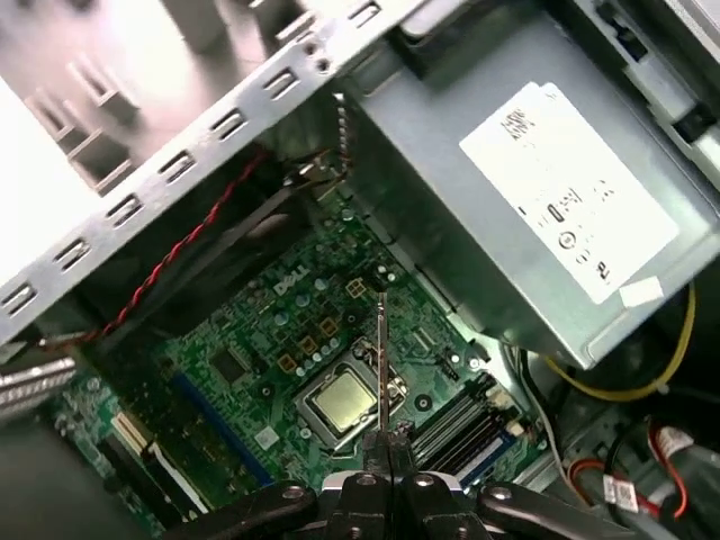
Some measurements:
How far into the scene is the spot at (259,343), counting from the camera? Roughly 30.0 cm
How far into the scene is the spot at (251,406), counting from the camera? Roughly 29.8 cm
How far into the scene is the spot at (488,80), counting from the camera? Roughly 16.4 cm
